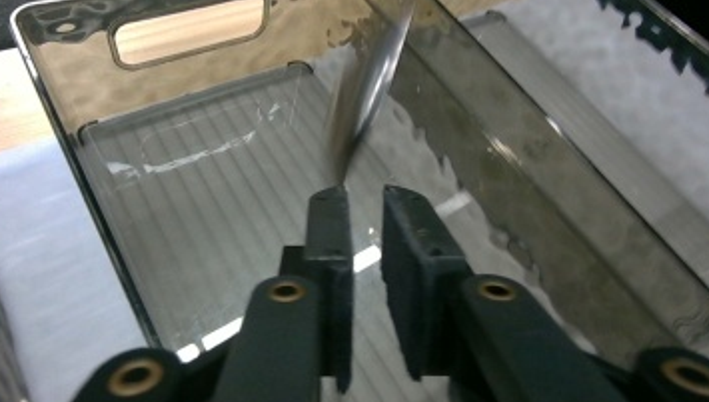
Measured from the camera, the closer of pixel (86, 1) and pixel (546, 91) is pixel (86, 1).
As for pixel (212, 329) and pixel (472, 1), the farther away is pixel (472, 1).
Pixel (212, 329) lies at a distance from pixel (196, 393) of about 5.4 inches.
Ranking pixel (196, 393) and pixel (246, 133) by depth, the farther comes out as pixel (246, 133).
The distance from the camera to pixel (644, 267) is 7.4 inches.
